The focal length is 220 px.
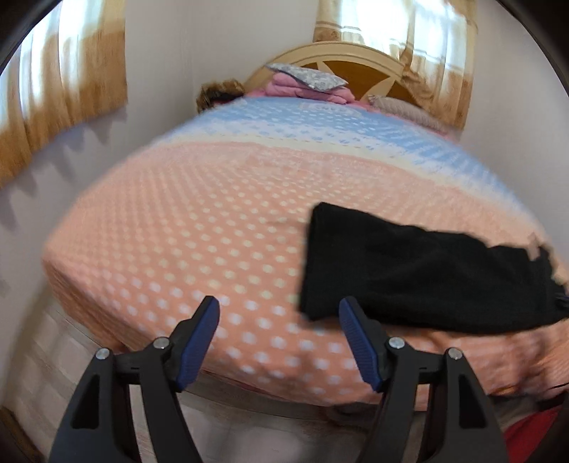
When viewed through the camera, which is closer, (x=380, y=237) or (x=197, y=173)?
(x=380, y=237)

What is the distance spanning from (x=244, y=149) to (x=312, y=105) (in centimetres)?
77.6

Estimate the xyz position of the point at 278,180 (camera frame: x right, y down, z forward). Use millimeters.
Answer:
(2, -101, 338)

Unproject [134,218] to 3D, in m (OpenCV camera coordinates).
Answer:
(-0.198, -0.034, 0.251)

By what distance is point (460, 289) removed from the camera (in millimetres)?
176

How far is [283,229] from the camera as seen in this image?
0.255 metres

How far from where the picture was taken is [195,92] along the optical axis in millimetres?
1575

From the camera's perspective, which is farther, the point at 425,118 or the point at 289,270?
the point at 425,118

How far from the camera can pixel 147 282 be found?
0.187m

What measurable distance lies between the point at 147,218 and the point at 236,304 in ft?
0.589

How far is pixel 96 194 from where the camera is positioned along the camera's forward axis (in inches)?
11.69

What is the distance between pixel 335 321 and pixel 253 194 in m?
0.205

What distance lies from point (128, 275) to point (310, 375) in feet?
0.666

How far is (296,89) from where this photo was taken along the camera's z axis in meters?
1.092

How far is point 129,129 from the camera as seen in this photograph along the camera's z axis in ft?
3.357

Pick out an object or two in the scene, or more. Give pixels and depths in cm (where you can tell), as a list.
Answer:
- headboard (359, 60)
- bed (199, 228): 24.6 cm

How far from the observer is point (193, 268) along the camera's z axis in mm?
204

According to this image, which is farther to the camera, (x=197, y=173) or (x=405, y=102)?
(x=405, y=102)
